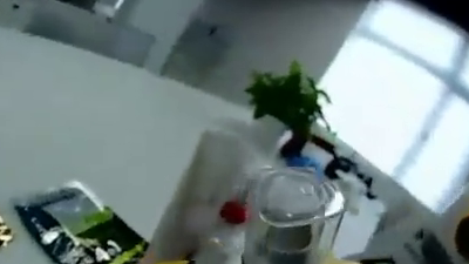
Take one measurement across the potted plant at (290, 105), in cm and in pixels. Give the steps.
Actual size ≈ 31.7 cm
Edges: (265, 73), (310, 131)
Apparent size = √((310 - 265)² + (131 - 73)²) = 73 px
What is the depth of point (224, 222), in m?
0.195
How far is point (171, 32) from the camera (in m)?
2.521
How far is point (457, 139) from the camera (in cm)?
166.4
